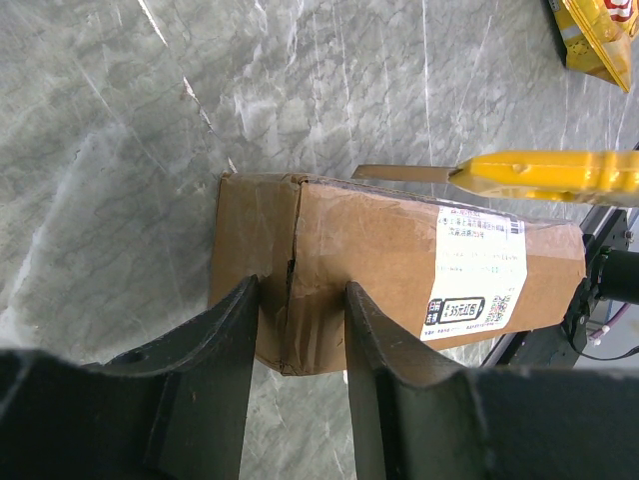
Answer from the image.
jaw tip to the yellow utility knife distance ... 9.9 centimetres
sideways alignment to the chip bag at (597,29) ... 24.7 centimetres to the right
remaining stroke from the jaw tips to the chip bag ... 28.2 centimetres
